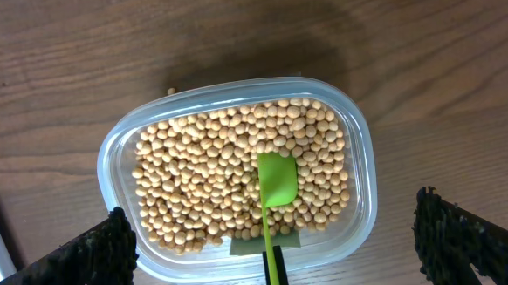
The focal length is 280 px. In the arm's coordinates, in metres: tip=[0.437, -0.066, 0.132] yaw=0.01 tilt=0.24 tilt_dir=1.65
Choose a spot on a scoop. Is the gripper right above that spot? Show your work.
Scoop: at (277, 166)
Where the gripper would land: (266, 158)
Offset right in the image ≈ 0.007 m
Offset up in the image ≈ -0.005 m
Image right, in the arm's axes = (cos(yaw), sin(yaw)) = (cos(0.01), sin(0.01)) = (1.000, 0.010)
Image up, in the arm's axes = (-sin(yaw), cos(yaw)) = (-0.010, 1.000)
Move = offset right × image right + offset up × image up = 0.007 × (1.000, 0.010) + (-0.005) × (-0.010, 1.000) = (0.007, -0.005) m
Goal = tip + move = (0.437, -0.066) + (0.007, -0.005) = (0.444, -0.071) m
Distance to move = √(0.007² + (-0.005)²) = 0.009 m
Lined up (within 0.02 m)? 0.009 < 0.02, so yes
